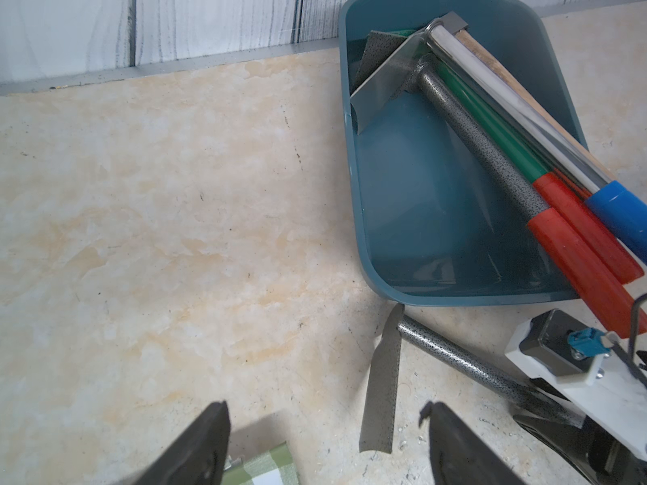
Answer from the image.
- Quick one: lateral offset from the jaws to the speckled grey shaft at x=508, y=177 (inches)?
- Approximately 7.0 in to the right.
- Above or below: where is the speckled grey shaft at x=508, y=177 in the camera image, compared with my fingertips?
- The speckled grey shaft at x=508, y=177 appears above the fingertips in the camera image.
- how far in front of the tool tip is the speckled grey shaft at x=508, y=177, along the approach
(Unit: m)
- Around 0.198 m forward.
